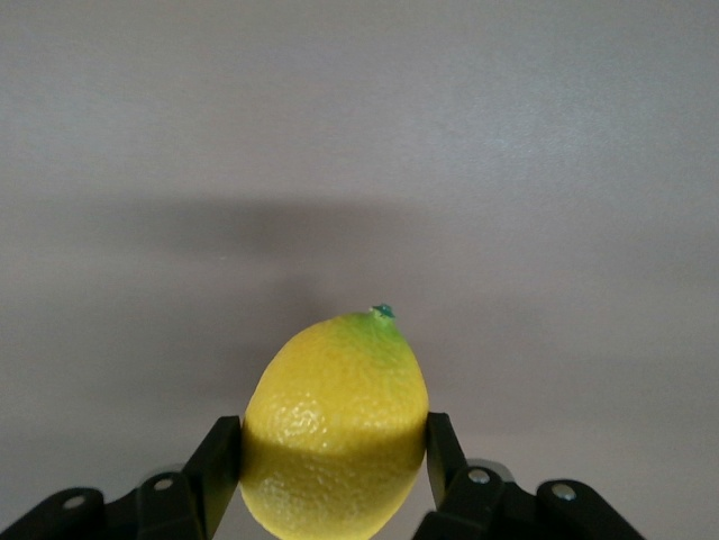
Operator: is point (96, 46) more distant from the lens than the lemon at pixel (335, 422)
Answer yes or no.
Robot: yes
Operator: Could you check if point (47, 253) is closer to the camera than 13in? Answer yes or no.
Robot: yes
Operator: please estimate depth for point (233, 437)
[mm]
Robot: Depth: 143mm.
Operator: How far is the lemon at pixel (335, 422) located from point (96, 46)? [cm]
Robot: Approximately 23.6cm.
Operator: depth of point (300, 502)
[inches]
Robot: The camera is 4.9in from point (300, 502).
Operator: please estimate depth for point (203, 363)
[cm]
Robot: 26.3cm.
